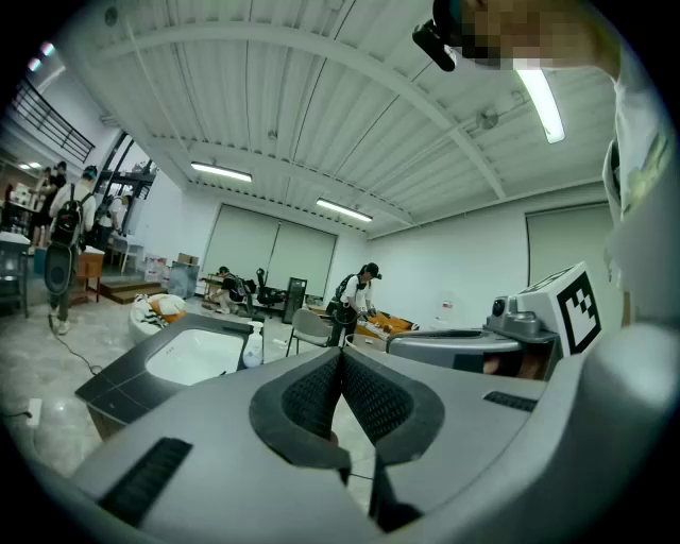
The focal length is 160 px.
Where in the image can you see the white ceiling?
[318,117]

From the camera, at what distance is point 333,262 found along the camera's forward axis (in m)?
4.914

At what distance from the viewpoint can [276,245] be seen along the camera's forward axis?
4.395 meters

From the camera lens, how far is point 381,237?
15.730ft

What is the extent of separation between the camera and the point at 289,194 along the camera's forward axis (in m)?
3.675

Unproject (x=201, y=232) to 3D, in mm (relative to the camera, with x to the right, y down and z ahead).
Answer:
(-3709, -1039, 3469)

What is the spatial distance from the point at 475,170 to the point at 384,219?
8.431 ft

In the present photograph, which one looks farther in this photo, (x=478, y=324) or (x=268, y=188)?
(x=268, y=188)

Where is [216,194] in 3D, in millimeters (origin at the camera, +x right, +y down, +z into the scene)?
(-3418, -2102, 3564)

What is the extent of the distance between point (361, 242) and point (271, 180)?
3299mm

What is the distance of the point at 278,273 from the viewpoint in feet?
14.442

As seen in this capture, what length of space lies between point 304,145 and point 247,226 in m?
3.031

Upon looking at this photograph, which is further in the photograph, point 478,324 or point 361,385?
point 478,324

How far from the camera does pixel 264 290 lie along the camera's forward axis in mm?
3774

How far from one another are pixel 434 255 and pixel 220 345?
354.1 centimetres

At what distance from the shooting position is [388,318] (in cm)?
366.5

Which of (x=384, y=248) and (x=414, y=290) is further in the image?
(x=384, y=248)

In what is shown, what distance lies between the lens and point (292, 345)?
235.3 cm
